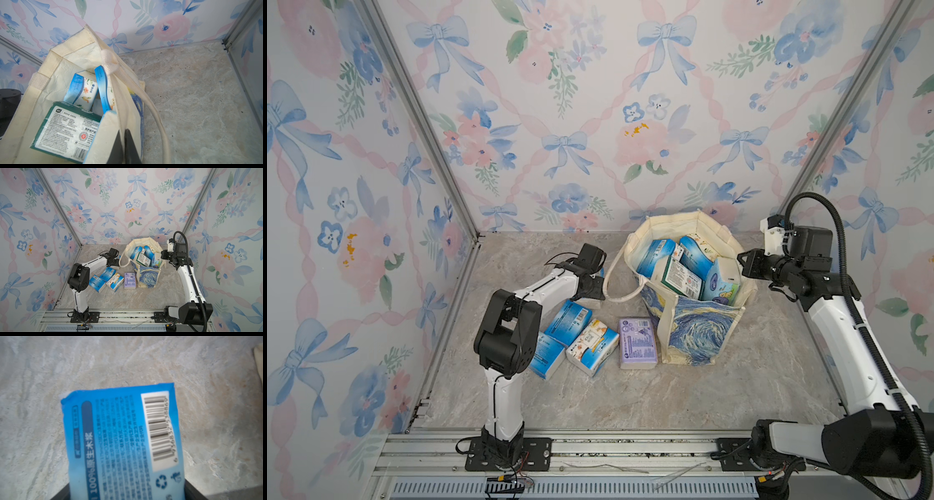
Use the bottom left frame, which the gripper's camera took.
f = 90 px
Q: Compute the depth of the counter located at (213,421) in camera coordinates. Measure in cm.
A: 14.4cm
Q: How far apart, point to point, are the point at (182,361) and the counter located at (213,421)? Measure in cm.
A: 10.2cm
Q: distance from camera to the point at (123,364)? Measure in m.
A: 0.153m
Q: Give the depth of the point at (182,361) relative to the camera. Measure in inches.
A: 5.9in
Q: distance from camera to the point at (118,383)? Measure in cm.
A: 15.2cm
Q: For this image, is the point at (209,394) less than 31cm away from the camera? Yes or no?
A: yes
